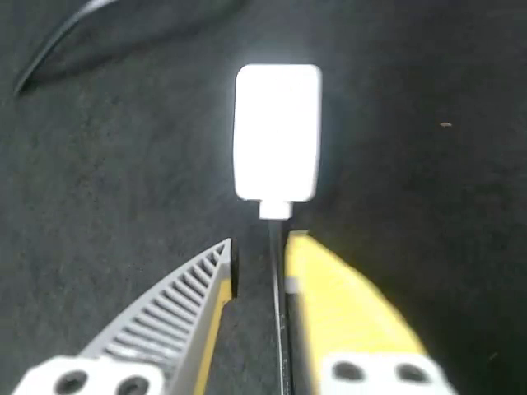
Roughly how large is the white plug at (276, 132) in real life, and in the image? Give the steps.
Real span ≈ 5.7 cm
Edges: (274, 219), (279, 64)
Span in the image = √((279 − 274)² + (219 − 64)²) = 155 px
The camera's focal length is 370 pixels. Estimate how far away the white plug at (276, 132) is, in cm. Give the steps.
Depth = focal length × real span / span in the image = 370 × 5.7 / 155 = 13.6 cm
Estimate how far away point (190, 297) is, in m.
0.10
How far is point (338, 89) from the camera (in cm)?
15.6
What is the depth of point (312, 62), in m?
0.16
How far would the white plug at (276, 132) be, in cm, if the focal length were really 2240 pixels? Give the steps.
Depth = focal length × real span / span in the image = 2240 × 5.7 / 155 = 82.4 cm
